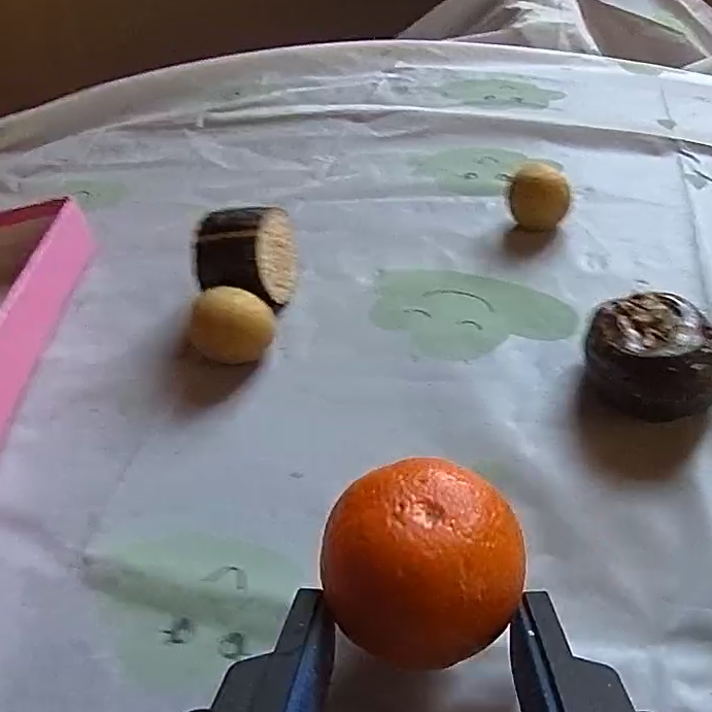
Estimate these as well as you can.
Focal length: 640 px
[request] How wide does the hand have to open to take the orange at pixel (421,542)? [mm] A rough figure will do. Leave out the unit.
[reply] 36
[request] How far away from the viewer does the dark wrinkled fruit at pixel (656,361) sit? [mm] A rough figure will do. Leave out the unit.
[reply] 156
[request] How far would I have to move to get from the orange at pixel (421,542) to the dark wrinkled fruit at pixel (656,361) in a straight line? [mm] A rough figure will do. Leave out the unit.
[reply] 89
